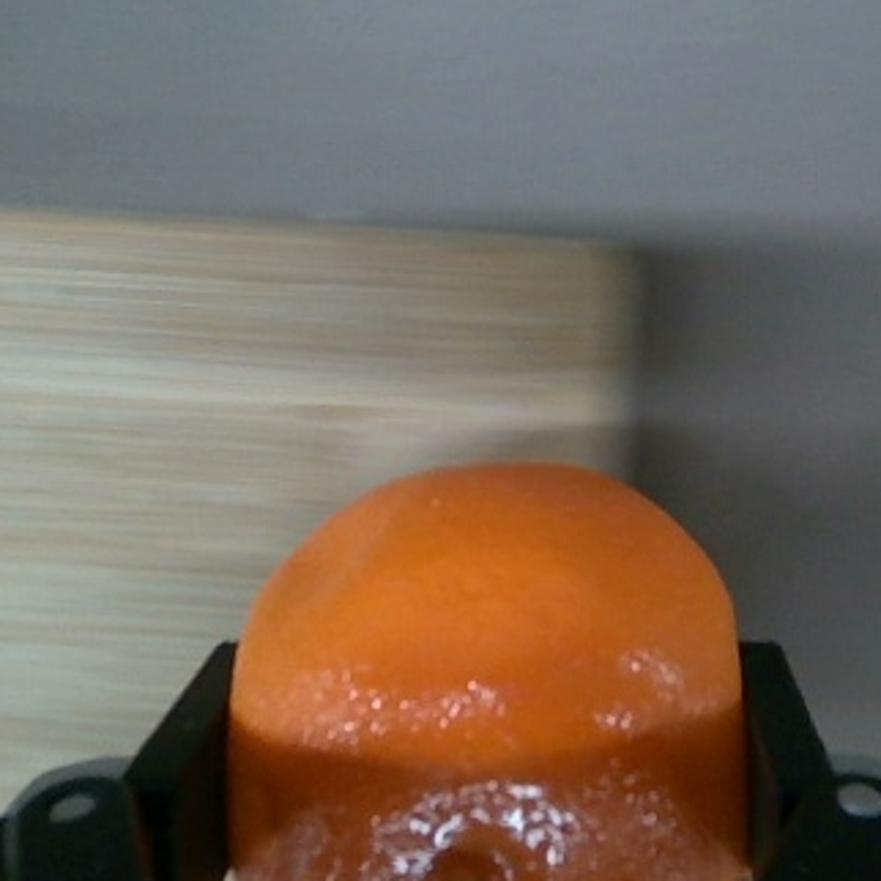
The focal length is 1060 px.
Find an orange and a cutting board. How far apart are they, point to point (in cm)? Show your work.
Orange: at (485, 723), depth ≈ 12.4 cm
Cutting board: at (4, 458), depth ≈ 21.6 cm
Gap across the image ≈ 10.7 cm
Depth gap = 21.6 - 12.4 = 9.2 cm
Distance = √(gap across the image² + depth gap²) = √(10.7² + 9.2²) = 14.1 cm
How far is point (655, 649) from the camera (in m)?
0.131
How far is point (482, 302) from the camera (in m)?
0.211
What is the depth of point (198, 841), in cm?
12.7
